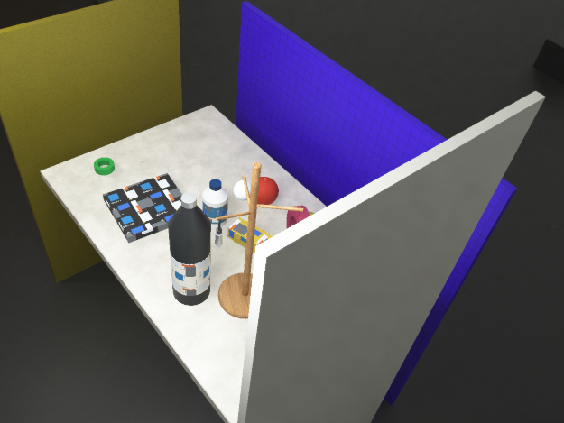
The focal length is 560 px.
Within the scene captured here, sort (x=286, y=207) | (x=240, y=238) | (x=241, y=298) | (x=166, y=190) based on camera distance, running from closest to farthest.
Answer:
(x=286, y=207) < (x=241, y=298) < (x=240, y=238) < (x=166, y=190)

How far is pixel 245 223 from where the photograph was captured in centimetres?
142.8

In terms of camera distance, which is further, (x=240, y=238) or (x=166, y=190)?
(x=166, y=190)

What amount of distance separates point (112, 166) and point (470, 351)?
1490 mm

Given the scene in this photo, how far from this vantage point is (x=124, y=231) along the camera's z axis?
139.0 cm

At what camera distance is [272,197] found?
1494 millimetres

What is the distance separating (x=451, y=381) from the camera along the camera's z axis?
2047 millimetres

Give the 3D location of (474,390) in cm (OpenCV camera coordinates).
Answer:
(69.8, 65.0, 203.4)

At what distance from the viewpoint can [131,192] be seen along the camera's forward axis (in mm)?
1485

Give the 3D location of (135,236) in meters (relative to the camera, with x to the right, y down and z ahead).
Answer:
(-0.367, 0.063, 1.393)

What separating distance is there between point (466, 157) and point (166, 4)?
1190mm

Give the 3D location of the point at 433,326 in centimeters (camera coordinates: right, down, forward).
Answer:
(43.0, 32.8, 159.1)

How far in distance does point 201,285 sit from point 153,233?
255 mm

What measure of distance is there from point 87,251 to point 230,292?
3.515 feet

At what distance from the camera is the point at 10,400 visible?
1827 millimetres

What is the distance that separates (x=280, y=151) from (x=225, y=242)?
50.7 cm

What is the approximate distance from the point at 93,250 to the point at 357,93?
128.0cm

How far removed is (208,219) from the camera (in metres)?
1.149

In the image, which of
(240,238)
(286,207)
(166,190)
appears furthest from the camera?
(166,190)

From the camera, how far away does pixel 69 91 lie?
1.678 m

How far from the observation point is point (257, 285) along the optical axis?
0.701m
